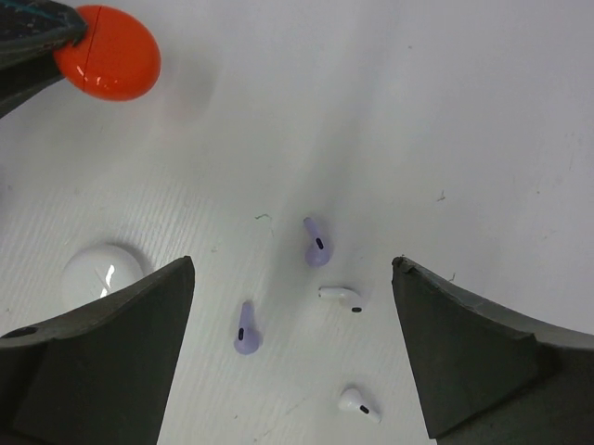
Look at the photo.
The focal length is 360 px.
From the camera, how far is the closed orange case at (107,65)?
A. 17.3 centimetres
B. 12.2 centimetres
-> A. 17.3 centimetres
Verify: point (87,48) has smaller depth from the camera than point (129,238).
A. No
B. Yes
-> B. Yes
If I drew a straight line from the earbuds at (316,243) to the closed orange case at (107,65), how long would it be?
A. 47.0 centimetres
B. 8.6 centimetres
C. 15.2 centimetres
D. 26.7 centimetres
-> C. 15.2 centimetres
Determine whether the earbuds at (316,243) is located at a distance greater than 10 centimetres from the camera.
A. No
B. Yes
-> B. Yes
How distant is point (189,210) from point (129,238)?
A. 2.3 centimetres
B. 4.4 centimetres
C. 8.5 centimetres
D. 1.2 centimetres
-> B. 4.4 centimetres
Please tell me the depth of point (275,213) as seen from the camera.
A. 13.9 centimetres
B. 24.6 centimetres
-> B. 24.6 centimetres
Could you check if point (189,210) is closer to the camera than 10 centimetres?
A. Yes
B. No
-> B. No
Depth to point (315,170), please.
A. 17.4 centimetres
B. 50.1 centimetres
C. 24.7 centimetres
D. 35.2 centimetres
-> C. 24.7 centimetres
